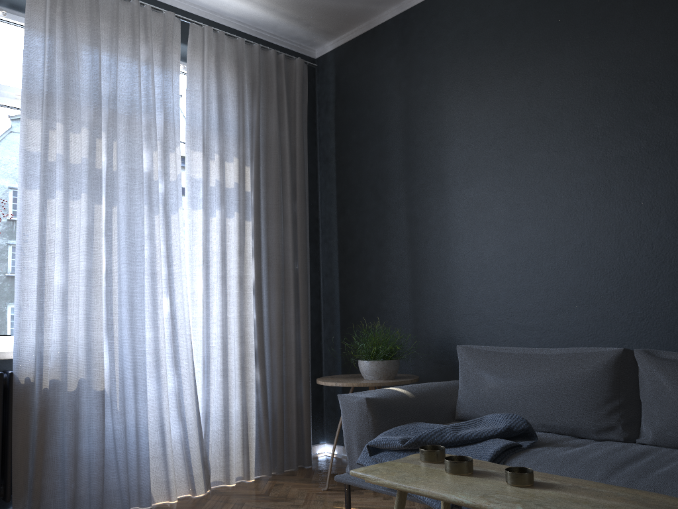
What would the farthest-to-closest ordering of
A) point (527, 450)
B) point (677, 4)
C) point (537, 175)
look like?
1. point (537, 175)
2. point (677, 4)
3. point (527, 450)

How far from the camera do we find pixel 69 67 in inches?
119

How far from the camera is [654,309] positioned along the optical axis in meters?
2.63

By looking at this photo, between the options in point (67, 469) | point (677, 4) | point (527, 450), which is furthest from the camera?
point (67, 469)

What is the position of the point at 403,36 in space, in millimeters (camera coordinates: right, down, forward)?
(422, -1487, 3837)

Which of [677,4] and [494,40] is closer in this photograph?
[677,4]

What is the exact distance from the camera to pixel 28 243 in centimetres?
284

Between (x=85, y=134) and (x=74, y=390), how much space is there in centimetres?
132

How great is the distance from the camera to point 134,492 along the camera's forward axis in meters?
3.06

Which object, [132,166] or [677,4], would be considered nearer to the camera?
[677,4]

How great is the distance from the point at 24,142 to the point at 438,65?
236 centimetres

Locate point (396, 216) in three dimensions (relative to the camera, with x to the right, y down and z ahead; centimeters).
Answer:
(38, -31, 381)

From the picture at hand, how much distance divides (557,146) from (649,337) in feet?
3.42

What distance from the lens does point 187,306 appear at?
338 cm

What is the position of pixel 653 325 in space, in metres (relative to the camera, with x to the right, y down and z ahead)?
(1.41, 0.27, 2.63)

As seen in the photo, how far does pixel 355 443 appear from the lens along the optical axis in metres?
2.70

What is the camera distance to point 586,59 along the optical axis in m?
2.92

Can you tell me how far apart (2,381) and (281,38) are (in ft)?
9.49

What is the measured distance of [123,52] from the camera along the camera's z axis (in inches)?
129

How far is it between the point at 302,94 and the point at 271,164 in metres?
0.59

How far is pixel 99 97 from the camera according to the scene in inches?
122

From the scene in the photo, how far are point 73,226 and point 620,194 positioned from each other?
2677 mm
